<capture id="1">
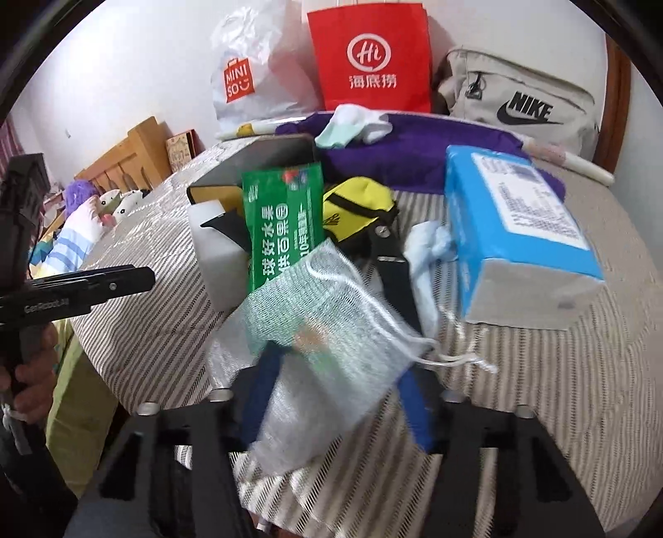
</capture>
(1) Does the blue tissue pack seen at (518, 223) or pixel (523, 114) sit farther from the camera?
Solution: I'd go with pixel (523, 114).
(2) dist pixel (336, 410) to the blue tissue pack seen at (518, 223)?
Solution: The distance is about 13.5 cm.
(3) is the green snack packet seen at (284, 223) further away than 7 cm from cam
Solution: Yes.
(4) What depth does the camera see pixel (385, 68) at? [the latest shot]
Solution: It's roughly 35.6 cm from the lens.
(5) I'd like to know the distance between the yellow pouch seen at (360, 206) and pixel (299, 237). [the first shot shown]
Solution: Best guess: 7.4 cm.
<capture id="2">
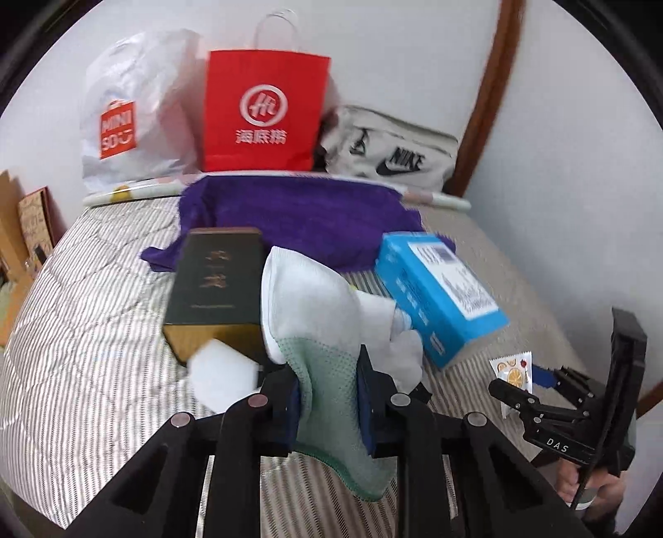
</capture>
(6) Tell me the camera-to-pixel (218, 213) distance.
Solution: 34.2 cm or so.
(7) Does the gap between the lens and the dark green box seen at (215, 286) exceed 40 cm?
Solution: No.
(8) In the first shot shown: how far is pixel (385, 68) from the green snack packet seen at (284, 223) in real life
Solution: Just about 44.4 cm.
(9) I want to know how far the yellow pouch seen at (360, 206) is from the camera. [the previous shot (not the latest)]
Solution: The yellow pouch seen at (360, 206) sits about 19.8 cm away.
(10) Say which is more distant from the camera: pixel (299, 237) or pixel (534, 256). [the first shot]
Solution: I think pixel (299, 237).
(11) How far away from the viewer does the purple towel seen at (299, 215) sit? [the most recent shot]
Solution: Roughly 38.5 cm from the viewpoint.
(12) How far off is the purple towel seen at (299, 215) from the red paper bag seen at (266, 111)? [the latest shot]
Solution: Close to 22.7 cm.
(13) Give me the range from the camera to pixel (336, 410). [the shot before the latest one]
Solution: Approximately 10.9 cm.
